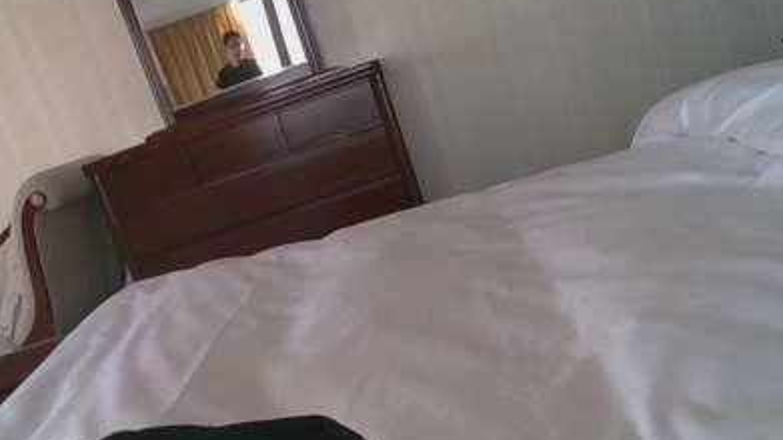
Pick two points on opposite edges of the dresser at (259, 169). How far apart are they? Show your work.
Actual span: about 114.9 cm
Edges: (105, 209), (400, 134)
Apparent span = sqrt((400 - 105)^2 + (209 - 134)^2) = 304 px
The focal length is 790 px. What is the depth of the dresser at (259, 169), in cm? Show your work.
Distance from the camera = focal length * actual span / apparent span = 790 * 114.9 / 304 = 298.6 cm
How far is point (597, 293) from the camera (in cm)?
68.4
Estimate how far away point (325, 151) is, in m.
2.851
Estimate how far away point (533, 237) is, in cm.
94.0
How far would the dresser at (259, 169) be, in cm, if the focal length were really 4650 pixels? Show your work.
Distance from the camera = focal length * actual span / apparent span = 4650 * 114.9 / 304 = 1757.5 cm
